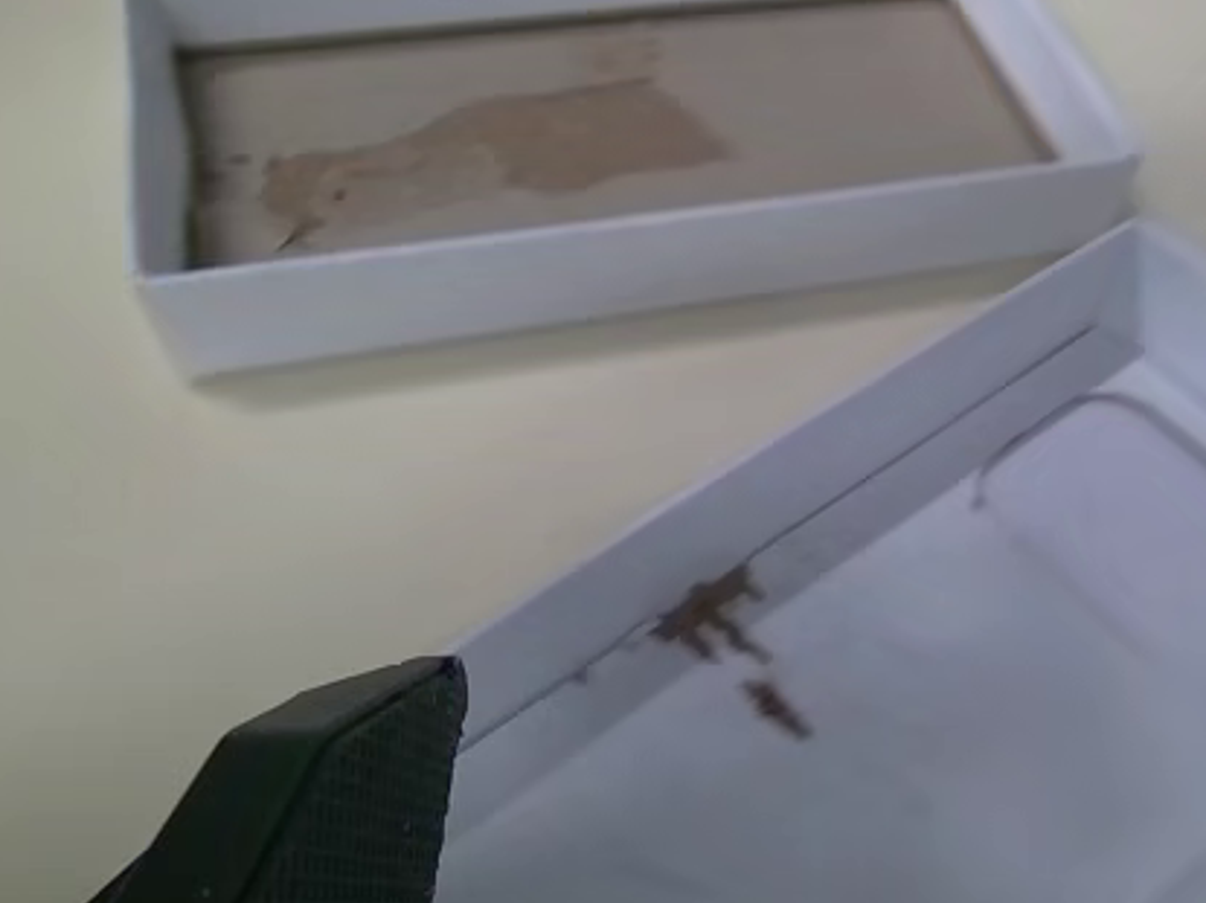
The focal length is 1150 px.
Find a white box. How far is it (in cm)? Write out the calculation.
Location: (605, 140)
Endpoints: (131, 168), (1108, 101)
Apparent size = sqrt((1108 - 131)^2 + (168 - 101)^2) = 979 px
True size ≈ 20.7 cm
Depth = focal length * true size / apparent size = 1150 * 20.7 / 979 = 24.3 cm
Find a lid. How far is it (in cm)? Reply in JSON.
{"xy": [974, 797], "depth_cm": 18.9}
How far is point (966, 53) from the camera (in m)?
0.298
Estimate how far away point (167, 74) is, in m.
0.246
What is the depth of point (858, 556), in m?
0.208
